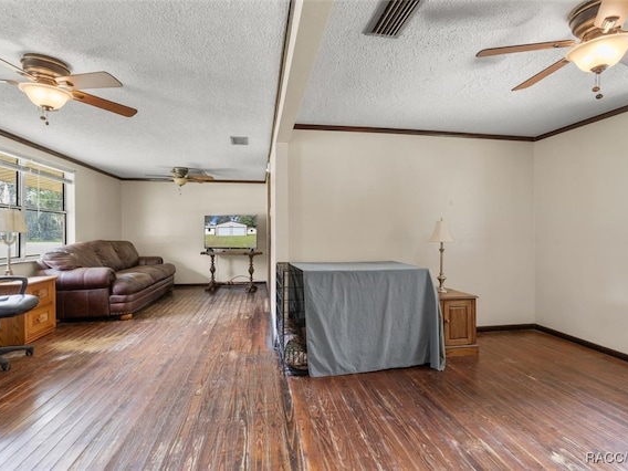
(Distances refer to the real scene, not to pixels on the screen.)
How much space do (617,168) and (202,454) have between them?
4.29 m

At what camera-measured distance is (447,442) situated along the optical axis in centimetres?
173

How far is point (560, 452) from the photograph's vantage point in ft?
5.44

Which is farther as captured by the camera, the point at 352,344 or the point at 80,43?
the point at 352,344

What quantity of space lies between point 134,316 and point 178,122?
9.36 ft

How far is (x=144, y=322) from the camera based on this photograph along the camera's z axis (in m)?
4.07

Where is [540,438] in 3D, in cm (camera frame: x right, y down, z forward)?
(133, 119, 178)

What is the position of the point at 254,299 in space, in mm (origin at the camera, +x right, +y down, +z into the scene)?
(-1095, 1175, 5594)

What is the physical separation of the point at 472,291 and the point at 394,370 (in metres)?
1.69

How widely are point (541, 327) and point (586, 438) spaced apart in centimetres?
235

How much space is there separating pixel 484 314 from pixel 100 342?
14.8 ft

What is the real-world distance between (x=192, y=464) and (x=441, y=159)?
366 centimetres

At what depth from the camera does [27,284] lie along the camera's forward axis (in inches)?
124

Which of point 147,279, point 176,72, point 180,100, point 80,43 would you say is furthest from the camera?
point 147,279

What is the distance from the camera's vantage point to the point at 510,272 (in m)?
3.81

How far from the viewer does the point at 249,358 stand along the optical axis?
2879 millimetres

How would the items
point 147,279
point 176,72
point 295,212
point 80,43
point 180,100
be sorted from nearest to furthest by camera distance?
point 80,43, point 176,72, point 180,100, point 295,212, point 147,279

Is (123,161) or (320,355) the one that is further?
(123,161)

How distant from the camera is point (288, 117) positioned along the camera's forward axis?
254cm

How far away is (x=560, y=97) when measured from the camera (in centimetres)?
274

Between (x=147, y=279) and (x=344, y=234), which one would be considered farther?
(x=147, y=279)

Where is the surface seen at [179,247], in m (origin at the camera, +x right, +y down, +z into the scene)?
(-3.01, 0.26, 6.77)

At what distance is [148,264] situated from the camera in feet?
20.1
